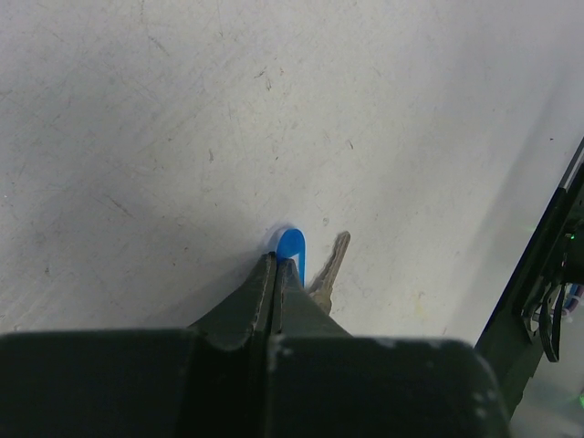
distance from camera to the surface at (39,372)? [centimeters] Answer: Roughly 3.1 centimeters.
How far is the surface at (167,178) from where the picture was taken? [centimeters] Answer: Roughly 12.3 centimeters.
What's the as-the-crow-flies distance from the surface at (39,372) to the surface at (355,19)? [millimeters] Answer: Best guess: 174 millimeters.
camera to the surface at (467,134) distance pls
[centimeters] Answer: Looks like 23.0 centimeters.
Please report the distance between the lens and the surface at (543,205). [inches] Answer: Somewhere near 13.0 inches.
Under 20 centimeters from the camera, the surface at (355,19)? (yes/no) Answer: Yes
